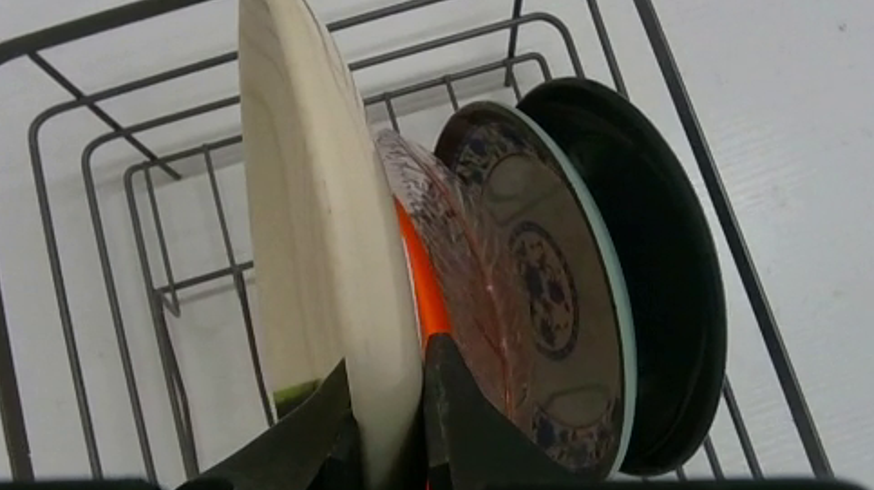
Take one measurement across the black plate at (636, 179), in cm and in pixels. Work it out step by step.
True size ≈ 12.3 cm
Edge pixels: (589, 80), (695, 450)
Size in pixels = √((695 − 589)² + (450 − 80)²) = 385 px
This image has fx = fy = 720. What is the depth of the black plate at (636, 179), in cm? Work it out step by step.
Depth = focal length × true size ÷ size in pixels = 720 × 12.3 ÷ 385 = 23.0 cm
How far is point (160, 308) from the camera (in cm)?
35.1
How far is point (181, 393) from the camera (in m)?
0.34
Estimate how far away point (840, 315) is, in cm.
34.2
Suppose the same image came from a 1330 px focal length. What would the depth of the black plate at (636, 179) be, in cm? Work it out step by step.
Depth = focal length × true size ÷ size in pixels = 1330 × 12.3 ÷ 385 = 42.5 cm
